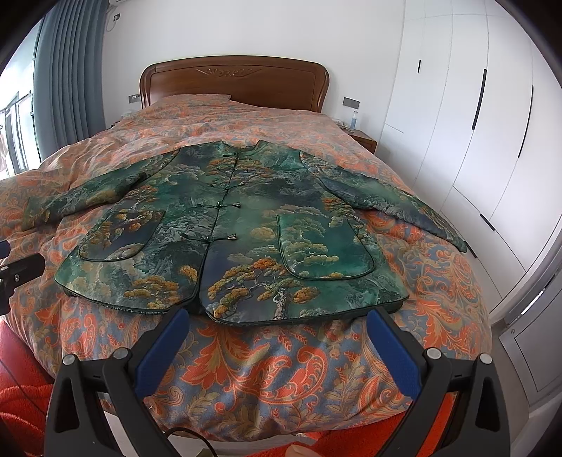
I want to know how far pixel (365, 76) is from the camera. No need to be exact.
158 centimetres.
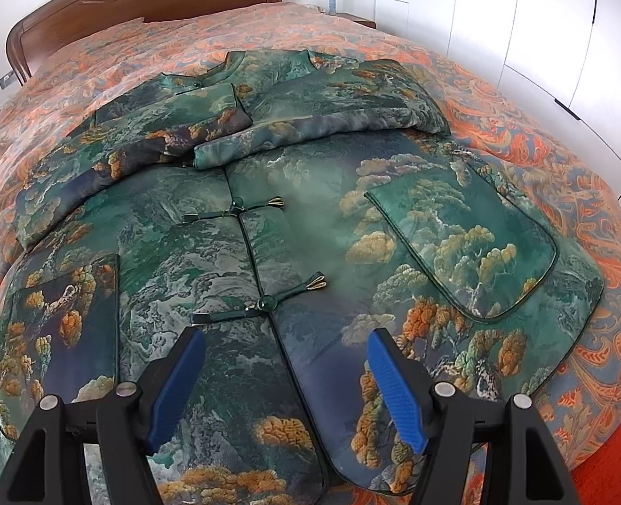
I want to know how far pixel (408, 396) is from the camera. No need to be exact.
7 centimetres.
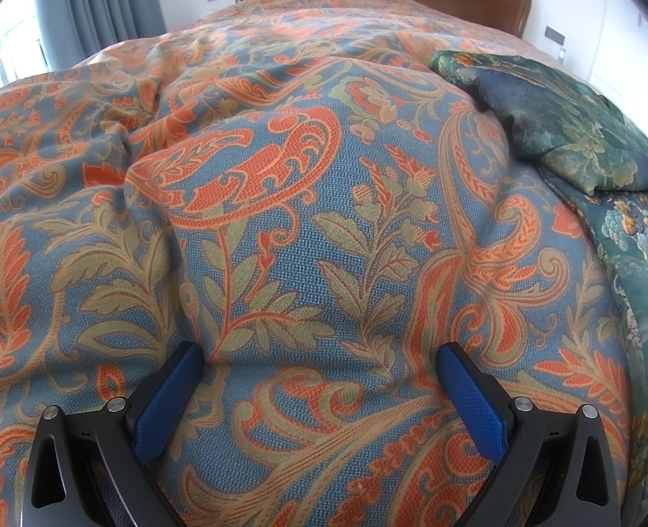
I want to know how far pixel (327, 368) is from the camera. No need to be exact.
8 centimetres.
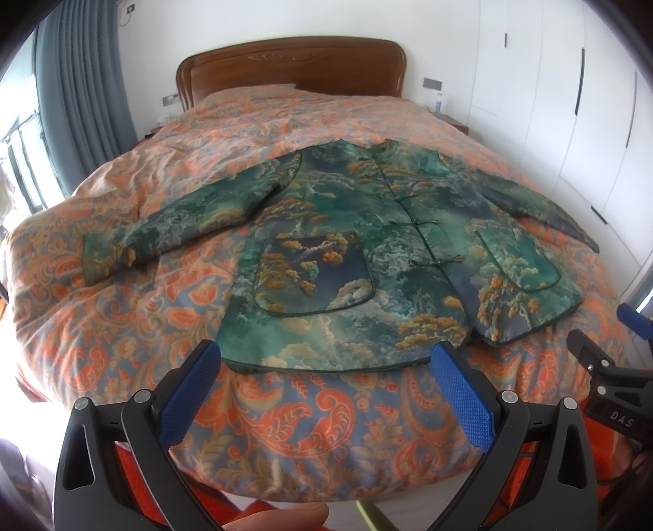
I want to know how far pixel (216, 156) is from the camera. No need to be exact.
62 centimetres.
